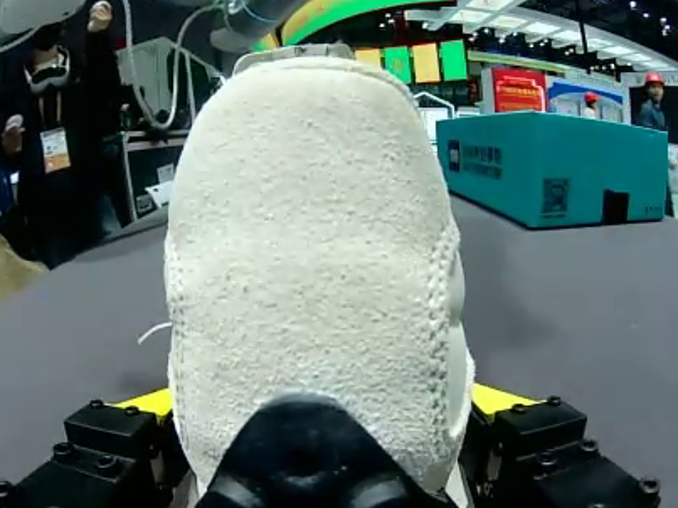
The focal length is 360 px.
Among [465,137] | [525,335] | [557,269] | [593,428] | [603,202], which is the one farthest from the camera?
[465,137]

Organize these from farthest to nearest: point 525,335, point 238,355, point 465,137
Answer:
1. point 465,137
2. point 525,335
3. point 238,355

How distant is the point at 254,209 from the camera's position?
2.66 inches

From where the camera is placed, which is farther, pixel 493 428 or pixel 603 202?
pixel 603 202

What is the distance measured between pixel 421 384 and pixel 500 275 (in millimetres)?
240

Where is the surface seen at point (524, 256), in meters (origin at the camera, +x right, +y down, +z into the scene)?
(0.175, 0.002, 0.306)

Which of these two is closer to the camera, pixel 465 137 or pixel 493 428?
pixel 493 428

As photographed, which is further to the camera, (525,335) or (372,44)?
(372,44)

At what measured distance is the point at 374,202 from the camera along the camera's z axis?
0.224 ft

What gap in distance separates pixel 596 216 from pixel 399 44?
7.67 meters

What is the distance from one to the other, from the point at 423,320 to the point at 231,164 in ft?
0.16

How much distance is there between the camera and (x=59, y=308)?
254 mm

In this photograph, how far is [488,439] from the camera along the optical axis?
0.254 ft

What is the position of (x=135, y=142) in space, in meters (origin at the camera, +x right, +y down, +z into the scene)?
(-1.195, -0.667, 1.791)

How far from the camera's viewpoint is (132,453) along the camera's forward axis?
0.204 feet

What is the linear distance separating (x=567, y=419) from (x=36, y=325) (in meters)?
0.35

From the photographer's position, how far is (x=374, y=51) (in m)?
6.75

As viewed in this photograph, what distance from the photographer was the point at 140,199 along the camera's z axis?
1864mm

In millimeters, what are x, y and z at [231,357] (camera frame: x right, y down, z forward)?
(-20, 19, 62)

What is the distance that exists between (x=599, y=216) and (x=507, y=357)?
349mm

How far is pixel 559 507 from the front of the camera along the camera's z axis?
1.66 inches

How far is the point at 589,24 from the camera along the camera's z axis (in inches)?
199.17

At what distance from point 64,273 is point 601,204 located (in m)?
0.69
